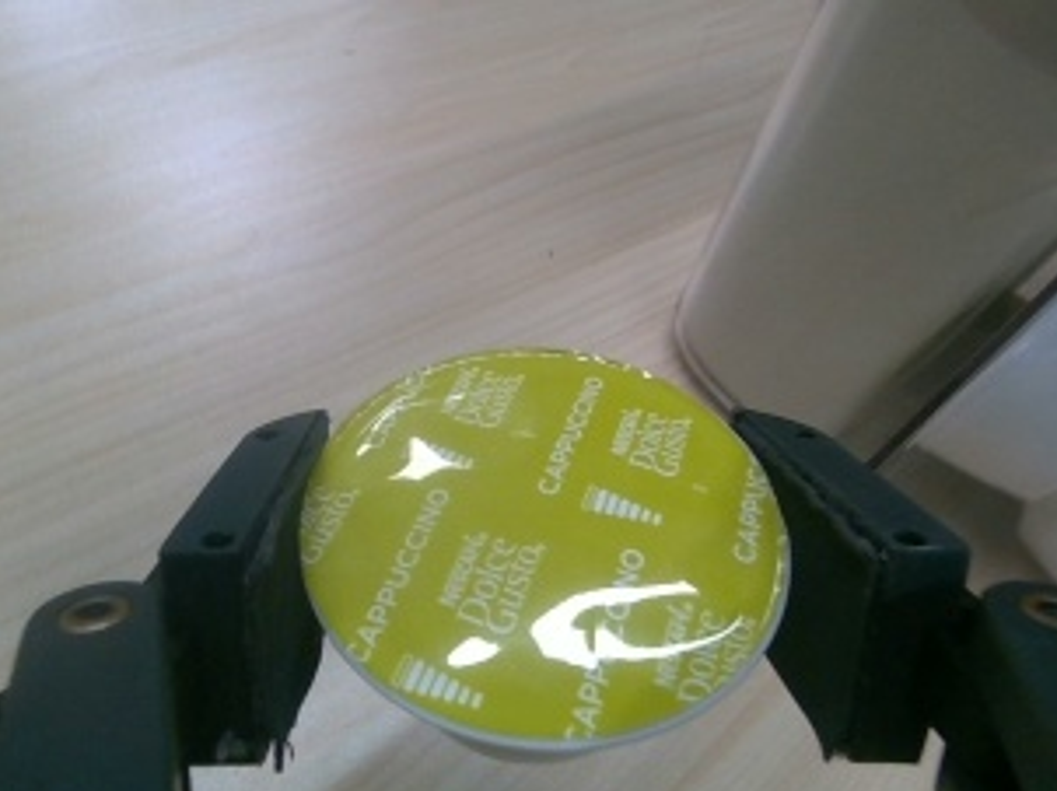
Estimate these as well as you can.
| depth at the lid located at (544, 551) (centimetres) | 7.6 |
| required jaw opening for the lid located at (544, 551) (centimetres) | 4.9 |
